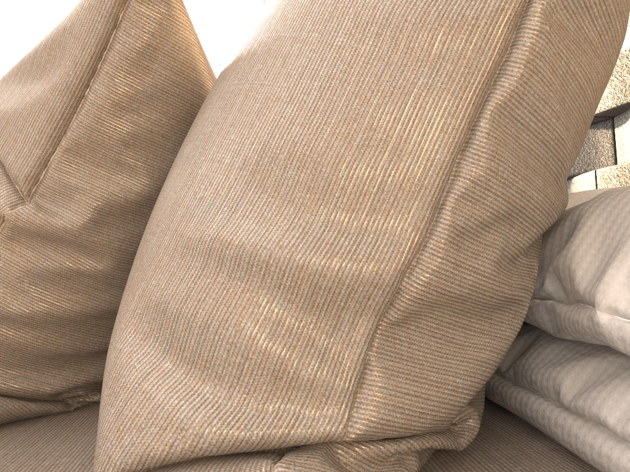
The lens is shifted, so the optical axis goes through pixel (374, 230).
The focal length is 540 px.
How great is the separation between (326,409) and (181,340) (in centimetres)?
9

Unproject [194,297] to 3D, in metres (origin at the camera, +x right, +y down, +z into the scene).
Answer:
(-0.10, 0.04, 0.30)

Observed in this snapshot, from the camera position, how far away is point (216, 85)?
0.39 m

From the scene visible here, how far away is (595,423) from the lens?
0.33m

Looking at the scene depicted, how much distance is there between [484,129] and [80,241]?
0.36 metres

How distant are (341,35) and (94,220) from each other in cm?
29

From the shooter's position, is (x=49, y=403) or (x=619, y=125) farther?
(x=619, y=125)

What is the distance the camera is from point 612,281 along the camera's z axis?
1.02ft

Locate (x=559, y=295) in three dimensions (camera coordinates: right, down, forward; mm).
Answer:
(132, 47, 386)

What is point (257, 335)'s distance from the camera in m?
0.29

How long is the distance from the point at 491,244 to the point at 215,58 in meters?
3.27

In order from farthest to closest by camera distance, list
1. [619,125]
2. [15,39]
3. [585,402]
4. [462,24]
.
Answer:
[15,39]
[619,125]
[585,402]
[462,24]

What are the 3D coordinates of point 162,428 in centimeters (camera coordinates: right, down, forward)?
(-11, 10, 28)

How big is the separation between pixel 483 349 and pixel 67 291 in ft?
1.24

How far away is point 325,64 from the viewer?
1.04 feet

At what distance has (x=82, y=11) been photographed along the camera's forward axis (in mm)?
431

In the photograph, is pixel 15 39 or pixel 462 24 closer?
pixel 462 24

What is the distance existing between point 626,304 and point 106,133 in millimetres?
413

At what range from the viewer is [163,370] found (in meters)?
0.30

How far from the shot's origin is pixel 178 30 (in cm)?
45

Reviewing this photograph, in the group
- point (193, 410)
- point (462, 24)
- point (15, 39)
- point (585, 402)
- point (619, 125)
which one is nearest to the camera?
point (193, 410)

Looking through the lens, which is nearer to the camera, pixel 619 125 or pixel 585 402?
pixel 585 402

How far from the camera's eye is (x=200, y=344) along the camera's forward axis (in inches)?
11.6
